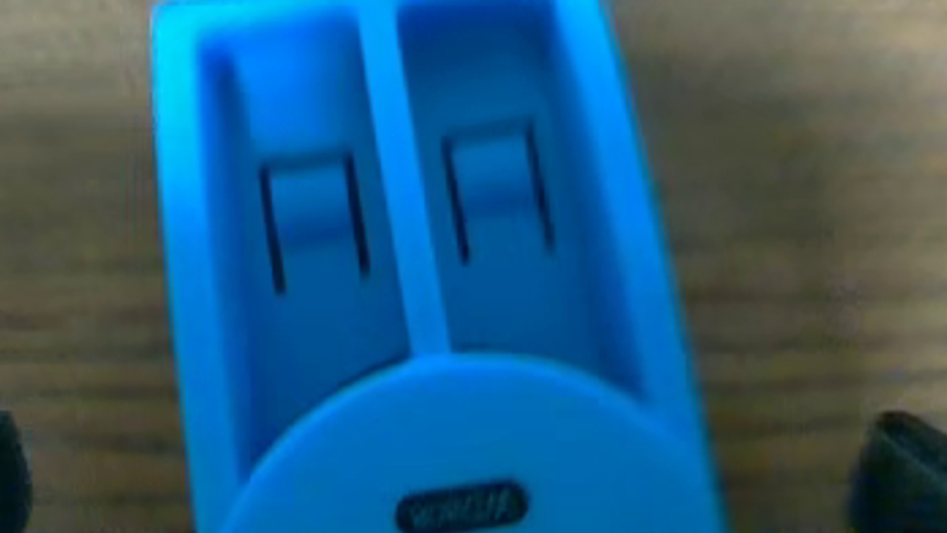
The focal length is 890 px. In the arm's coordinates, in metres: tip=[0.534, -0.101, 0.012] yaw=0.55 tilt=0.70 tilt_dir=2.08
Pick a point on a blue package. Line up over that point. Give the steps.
Blue package: at (453, 474)
Going straight down, the gripper lands at: (422, 460)
Offset right in the image: about 0.004 m
Offset up in the image: about 0.000 m
Image right, in the arm's axes = (cos(yaw), sin(yaw)) = (cos(0.55), sin(0.55)) = (0.853, 0.523)
Image up, in the arm's axes = (-sin(yaw), cos(yaw)) = (-0.523, 0.853)
Move = offset right * image right + offset up * image up = 0.004 * (0.853, 0.523) + 0.000 * (-0.523, 0.853) = (0.003, 0.002) m
Target = tip + move = (0.534, -0.101) + (0.003, 0.002) = (0.537, -0.099) m
Distance to move = sqrt(0.003^2 + 0.002^2) = 0.004 m
Lined up to begin with (within 0.02 m)? 0.004 < 0.02, so yes
